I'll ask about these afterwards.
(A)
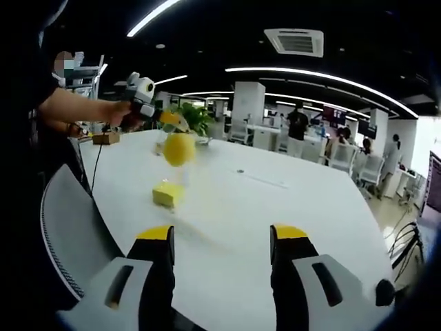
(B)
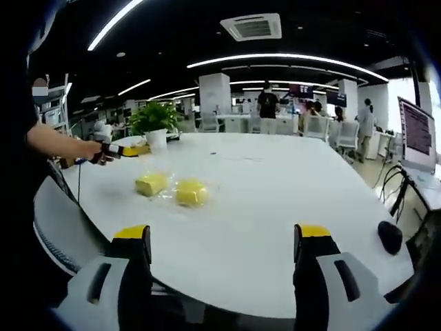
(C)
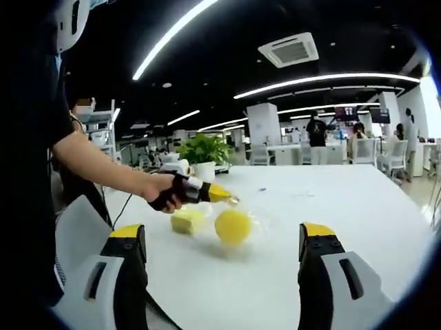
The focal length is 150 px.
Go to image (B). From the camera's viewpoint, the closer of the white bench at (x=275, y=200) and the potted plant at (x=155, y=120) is the white bench.
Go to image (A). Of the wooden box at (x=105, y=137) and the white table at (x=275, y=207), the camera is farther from the wooden box.
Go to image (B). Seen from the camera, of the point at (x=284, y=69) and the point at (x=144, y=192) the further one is the point at (x=284, y=69).
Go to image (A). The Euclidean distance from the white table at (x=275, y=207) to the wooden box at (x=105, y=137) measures one hundred thirty-nine centimetres.
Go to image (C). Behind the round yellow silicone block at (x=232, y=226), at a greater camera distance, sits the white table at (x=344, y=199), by nine centimetres.
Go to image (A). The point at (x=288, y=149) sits two hundred seventy-six centimetres from the camera.
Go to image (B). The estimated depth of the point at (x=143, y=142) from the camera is eighty-four centimetres.
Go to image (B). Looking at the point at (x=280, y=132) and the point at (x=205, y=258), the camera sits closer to the point at (x=205, y=258).
